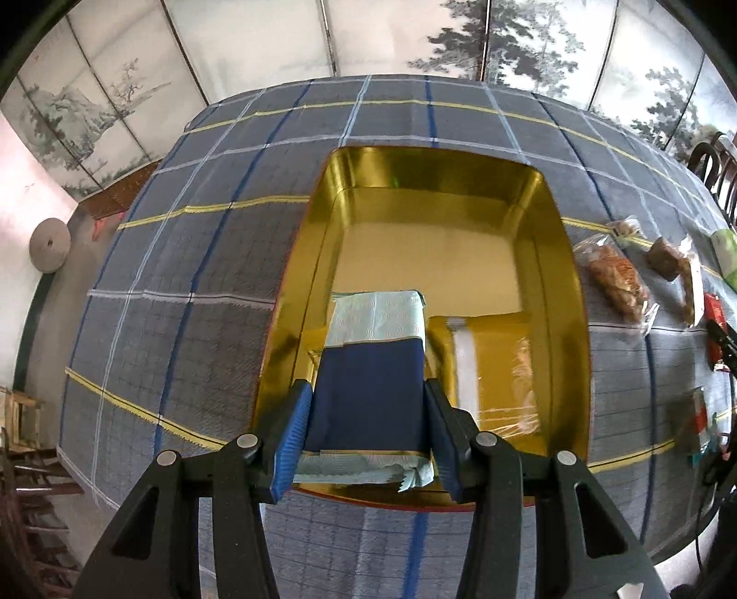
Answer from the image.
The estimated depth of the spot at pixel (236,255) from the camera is 23 cm.
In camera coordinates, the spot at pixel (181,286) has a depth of 22 cm.
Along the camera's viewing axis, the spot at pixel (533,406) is 14 cm out.
